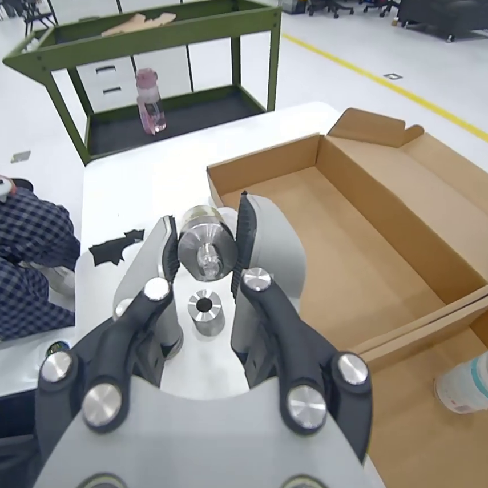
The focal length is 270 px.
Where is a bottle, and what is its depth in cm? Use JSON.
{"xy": [148, 96], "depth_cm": 97.0}
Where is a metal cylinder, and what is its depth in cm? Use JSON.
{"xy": [204, 305], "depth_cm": 30.3}
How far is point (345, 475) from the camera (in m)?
0.046
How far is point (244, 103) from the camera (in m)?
1.107
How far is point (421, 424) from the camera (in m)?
0.238
